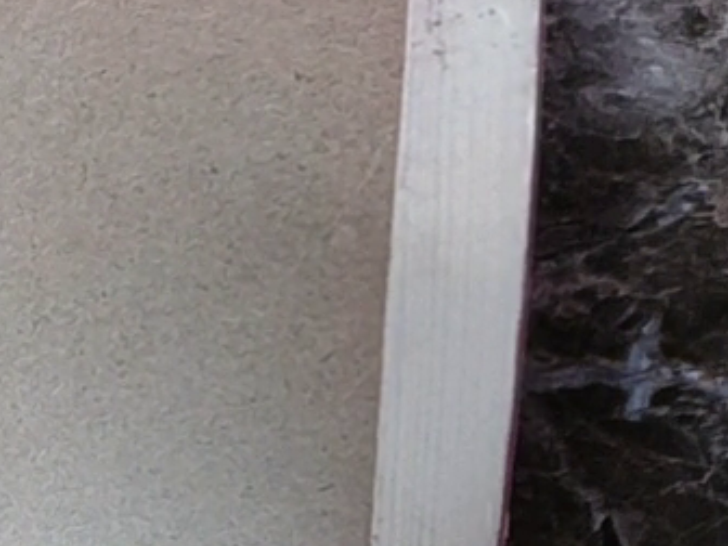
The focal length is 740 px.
Q1. From this vantage point, how far off is the spot at pixel <302, 460>?
A1. About 96 mm from the camera.

Q2. need distance the spot at pixel <700, 219> to the spot at pixel <529, 241>
A2. My estimate is 24 mm.

Q3. The spot at pixel <726, 434> — depth?
A3. It's 87 mm away.

Q4. How far does the spot at pixel <92, 115> lie from the point of view of this shot?
A4. The depth is 105 mm.

Q5. Tell me the distance from the viewpoint to the spot at pixel <529, 241>.
A5. 84 mm, roughly.

